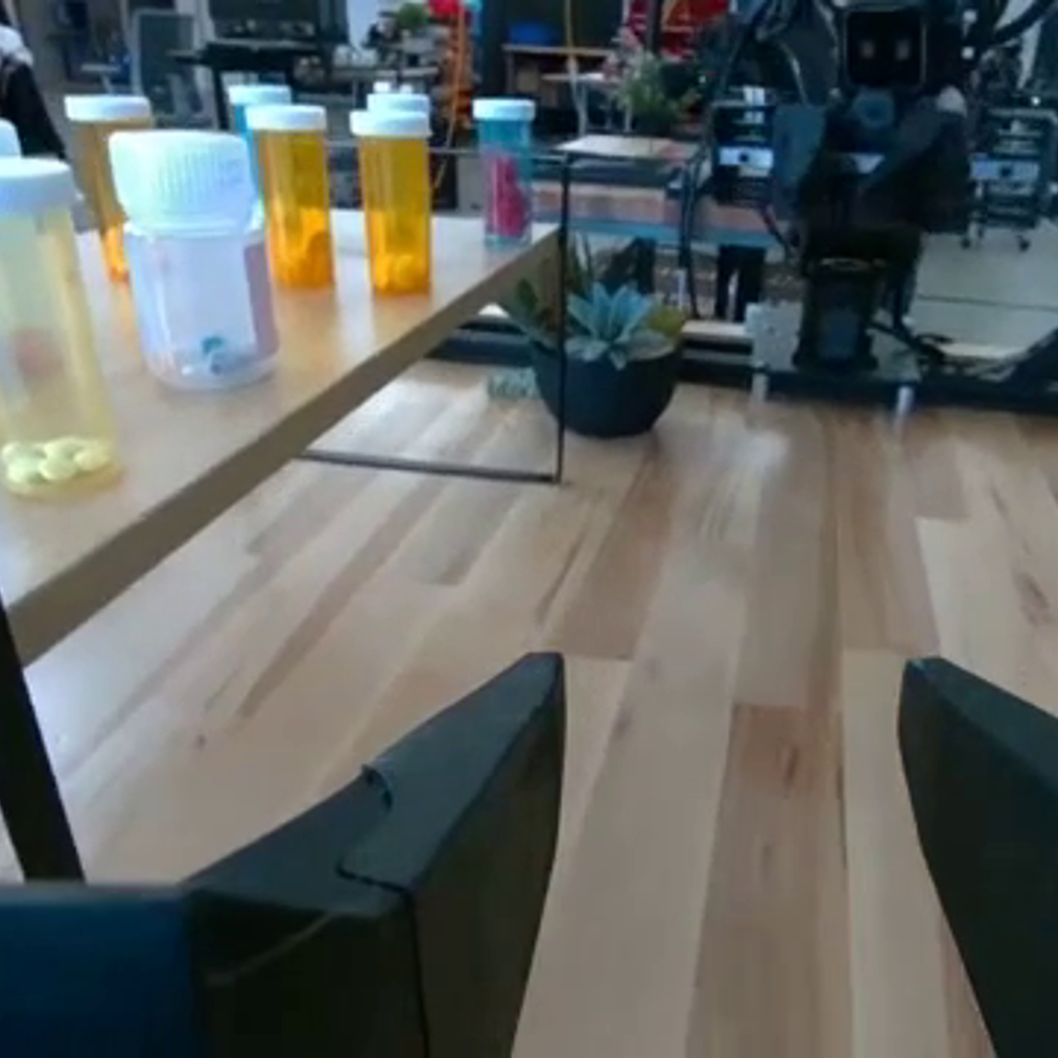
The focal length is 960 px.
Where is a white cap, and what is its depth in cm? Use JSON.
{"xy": [177, 171], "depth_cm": 22.5}
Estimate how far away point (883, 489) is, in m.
0.579
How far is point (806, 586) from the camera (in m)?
0.467
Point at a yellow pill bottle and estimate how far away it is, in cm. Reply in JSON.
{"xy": [1, 236], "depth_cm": 16.9}
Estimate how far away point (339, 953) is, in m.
0.045
